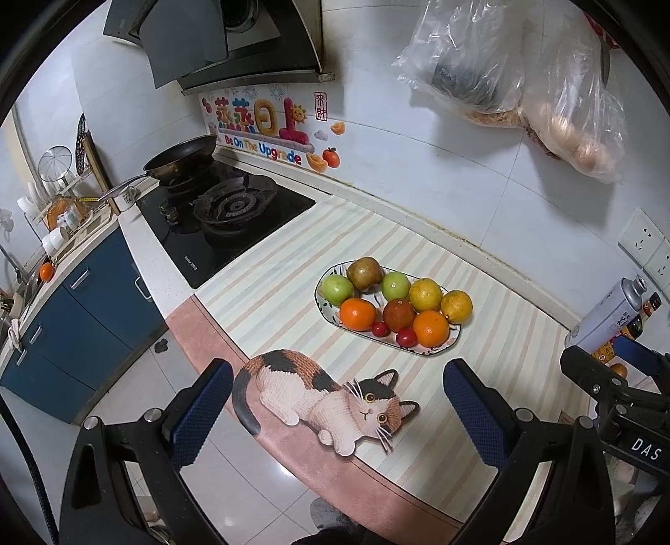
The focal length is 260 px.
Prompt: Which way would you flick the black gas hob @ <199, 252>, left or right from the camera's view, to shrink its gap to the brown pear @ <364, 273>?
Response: Right

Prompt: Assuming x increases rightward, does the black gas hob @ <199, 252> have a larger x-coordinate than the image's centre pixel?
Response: No

